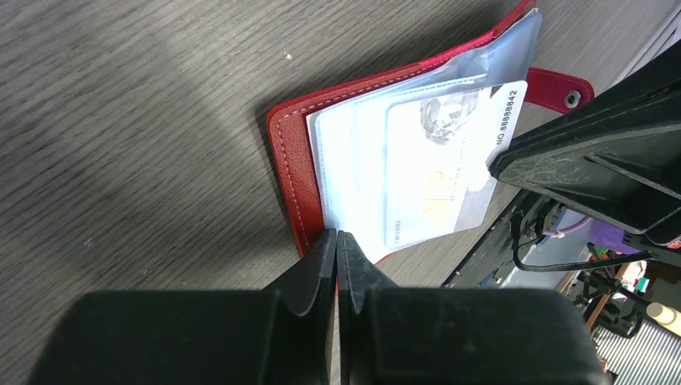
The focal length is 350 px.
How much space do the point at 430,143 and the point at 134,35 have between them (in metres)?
0.102

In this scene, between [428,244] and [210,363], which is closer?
[210,363]

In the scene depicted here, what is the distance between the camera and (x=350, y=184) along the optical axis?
0.440 feet

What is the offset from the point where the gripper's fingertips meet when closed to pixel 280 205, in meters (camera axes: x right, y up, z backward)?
(-0.019, 0.014, 0.019)

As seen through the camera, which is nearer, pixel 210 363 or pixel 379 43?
pixel 210 363

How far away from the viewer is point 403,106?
12.2 centimetres

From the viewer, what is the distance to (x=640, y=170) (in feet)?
0.480

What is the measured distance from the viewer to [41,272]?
0.087m

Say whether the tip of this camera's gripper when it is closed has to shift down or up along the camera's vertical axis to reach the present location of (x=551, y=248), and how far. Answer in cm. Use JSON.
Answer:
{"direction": "down", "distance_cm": 5.8}

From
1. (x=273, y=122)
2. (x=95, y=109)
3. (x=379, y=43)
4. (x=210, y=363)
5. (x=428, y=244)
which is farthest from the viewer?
(x=428, y=244)

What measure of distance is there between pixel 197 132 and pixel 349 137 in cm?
5.0

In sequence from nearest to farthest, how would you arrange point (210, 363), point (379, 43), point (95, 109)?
point (210, 363), point (95, 109), point (379, 43)

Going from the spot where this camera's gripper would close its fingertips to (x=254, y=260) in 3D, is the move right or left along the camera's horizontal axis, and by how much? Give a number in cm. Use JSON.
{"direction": "left", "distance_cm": 3.0}

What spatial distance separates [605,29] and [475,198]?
24.5 centimetres

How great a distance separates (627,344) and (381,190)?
426.2 cm

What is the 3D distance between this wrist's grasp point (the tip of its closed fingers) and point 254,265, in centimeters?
3.5

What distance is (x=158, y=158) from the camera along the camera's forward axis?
0.312 feet

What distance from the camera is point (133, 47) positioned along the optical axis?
0.081m

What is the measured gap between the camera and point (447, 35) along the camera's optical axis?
0.156m

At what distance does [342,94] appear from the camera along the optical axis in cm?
11.6

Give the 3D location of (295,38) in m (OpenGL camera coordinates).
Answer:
(-0.014, 0.049, -0.108)

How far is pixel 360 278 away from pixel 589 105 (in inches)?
5.09

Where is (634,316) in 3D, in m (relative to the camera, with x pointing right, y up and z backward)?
(2.460, -1.030, -2.874)

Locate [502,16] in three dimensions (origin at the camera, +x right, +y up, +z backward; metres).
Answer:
(0.084, 0.092, -0.179)

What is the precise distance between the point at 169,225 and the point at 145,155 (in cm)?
2.3

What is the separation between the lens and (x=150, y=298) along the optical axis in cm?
3.3

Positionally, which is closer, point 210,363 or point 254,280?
point 210,363
